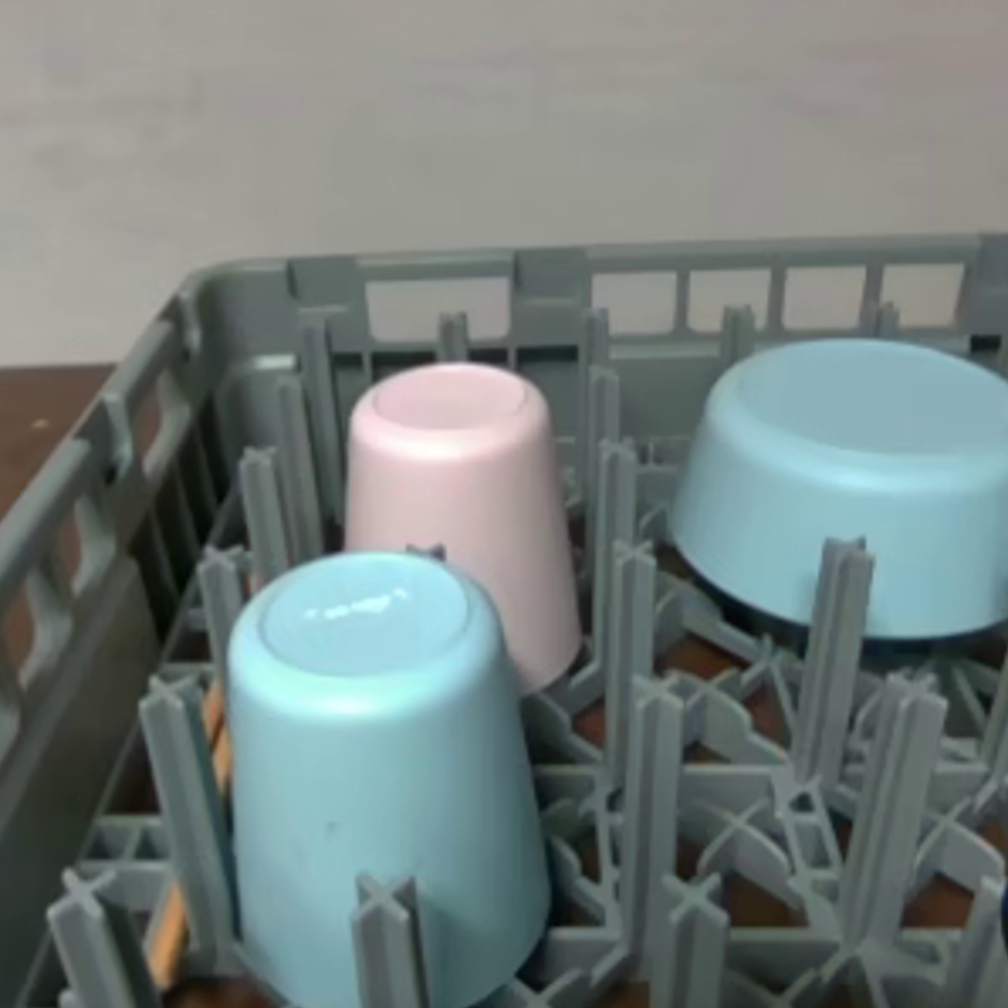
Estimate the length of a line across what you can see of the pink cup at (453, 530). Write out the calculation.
Real size ≈ 6.3 cm
Endpoints: (346, 544), (564, 517)
Apparent size = √((564 - 346)² + (544 - 517)²) = 220 px
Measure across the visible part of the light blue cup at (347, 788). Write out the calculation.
Real size ≈ 6.3 cm
Endpoints: (233, 798), (530, 773)
Apparent size = √((530 - 233)² + (798 - 773)²) = 298 px
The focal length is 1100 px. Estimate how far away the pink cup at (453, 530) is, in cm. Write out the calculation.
Depth = focal length × real size / apparent size = 1100 × 6.3 / 220 = 31.5 cm
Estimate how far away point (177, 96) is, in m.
0.558
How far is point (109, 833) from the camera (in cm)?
30.4
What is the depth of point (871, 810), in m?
0.243
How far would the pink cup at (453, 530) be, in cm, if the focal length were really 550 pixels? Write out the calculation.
Depth = focal length × real size / apparent size = 550 × 6.3 / 220 = 15.8 cm
